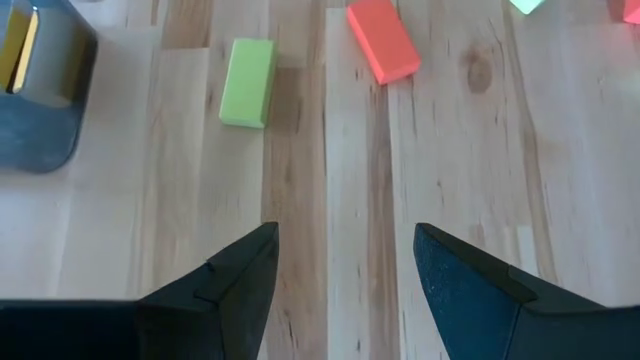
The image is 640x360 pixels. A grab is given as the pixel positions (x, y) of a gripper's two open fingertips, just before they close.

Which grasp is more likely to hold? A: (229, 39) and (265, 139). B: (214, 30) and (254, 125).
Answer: A

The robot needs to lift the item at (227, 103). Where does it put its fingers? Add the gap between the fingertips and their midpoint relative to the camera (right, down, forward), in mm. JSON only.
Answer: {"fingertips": [[215, 82], [287, 89]], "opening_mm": 52, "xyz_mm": [-50, -69, 229]}

